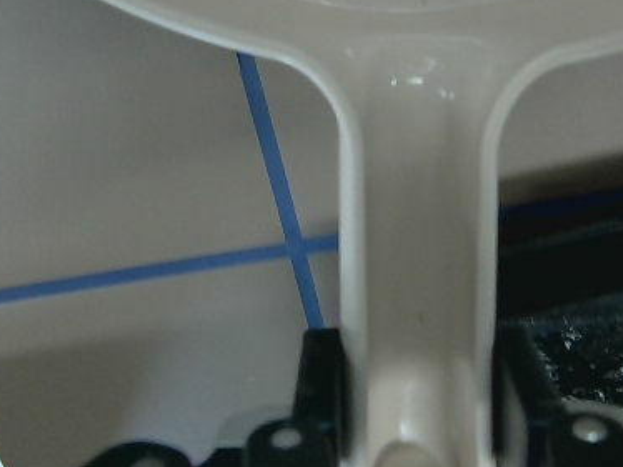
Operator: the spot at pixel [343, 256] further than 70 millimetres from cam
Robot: yes
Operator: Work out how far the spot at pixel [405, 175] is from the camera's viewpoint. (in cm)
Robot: It's roughly 14.5 centimetres from the lens.
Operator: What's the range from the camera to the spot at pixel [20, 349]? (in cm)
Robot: I'd estimate 48.9 centimetres.
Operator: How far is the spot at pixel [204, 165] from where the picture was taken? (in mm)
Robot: That's 423 millimetres.
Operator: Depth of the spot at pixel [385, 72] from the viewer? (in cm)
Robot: Roughly 14.6 centimetres from the viewpoint.
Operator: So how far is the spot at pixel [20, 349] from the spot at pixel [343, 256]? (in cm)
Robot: I get 39.2 centimetres.
